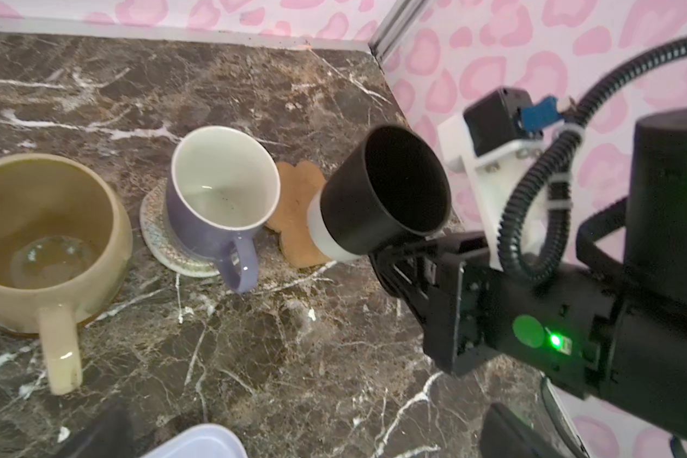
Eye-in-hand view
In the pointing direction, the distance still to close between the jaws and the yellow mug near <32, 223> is 18.0cm.
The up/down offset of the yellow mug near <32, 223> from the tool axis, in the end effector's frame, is 3.8cm down.
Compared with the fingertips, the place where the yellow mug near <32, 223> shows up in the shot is higher.
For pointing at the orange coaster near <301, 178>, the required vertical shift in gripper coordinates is down.
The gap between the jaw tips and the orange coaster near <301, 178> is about 35.1cm.
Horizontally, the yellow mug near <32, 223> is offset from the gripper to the left.
